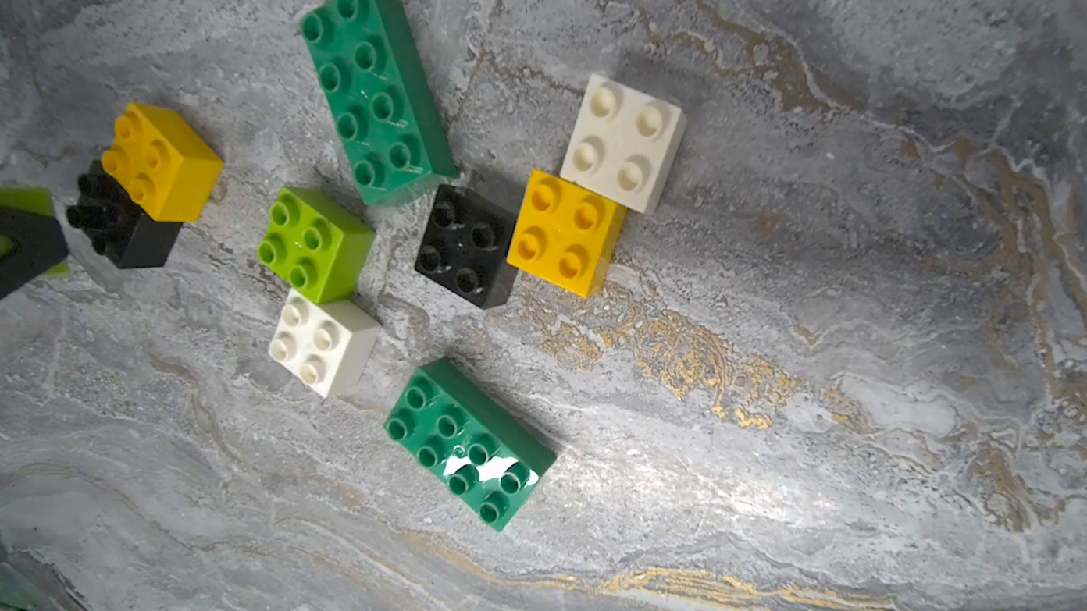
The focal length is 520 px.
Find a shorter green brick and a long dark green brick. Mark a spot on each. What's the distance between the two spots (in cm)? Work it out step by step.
Shorter green brick: at (467, 443), depth: about 20.7 cm
Long dark green brick: at (375, 90), depth: about 18.8 cm
Difference across the image: about 12.3 cm
Depth difference = 20.7 - 18.8 = 1.9 cm
Straight-line distance = sqrt(difference across the image^2 + depth difference^2) = sqrt(12.3^2 + 1.9^2) = 12.4 cm
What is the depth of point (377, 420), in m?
0.239
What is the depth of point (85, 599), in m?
0.319
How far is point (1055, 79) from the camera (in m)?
0.154
